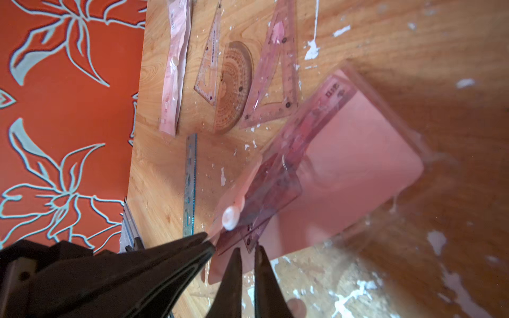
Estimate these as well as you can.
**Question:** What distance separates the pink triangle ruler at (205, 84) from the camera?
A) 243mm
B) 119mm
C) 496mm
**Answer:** A) 243mm

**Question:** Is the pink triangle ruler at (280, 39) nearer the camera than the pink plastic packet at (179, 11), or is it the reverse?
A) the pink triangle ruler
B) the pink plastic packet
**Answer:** A) the pink triangle ruler

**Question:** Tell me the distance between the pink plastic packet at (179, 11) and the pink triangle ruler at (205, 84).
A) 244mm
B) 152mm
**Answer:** B) 152mm

